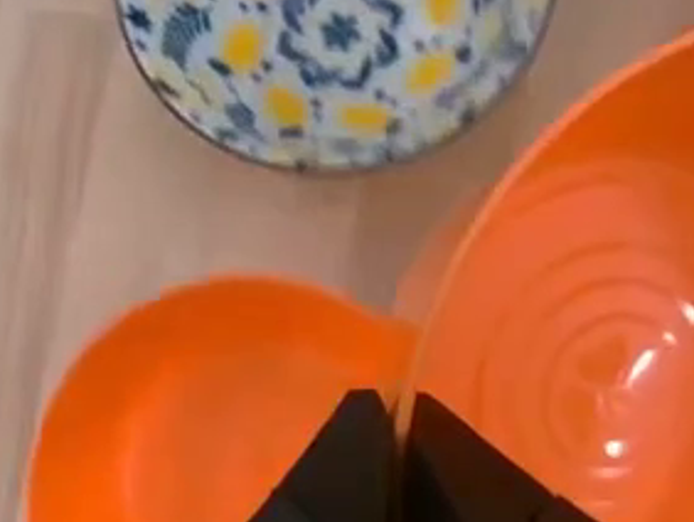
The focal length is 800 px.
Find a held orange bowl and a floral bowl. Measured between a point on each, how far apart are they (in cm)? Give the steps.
Held orange bowl: at (690, 311), depth ≈ 14.8 cm
Floral bowl: at (328, 3), depth ≈ 26.8 cm
Offset in the image plane ≈ 12.2 cm
Depth offset = 26.8 - 14.8 = 12.0 cm
Total distance = √(offset in the image plane² + depth offset²) = √(12.2² + 12.0²) = 17.1 cm
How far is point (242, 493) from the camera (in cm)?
25.5
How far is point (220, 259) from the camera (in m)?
0.271
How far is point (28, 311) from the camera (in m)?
0.275
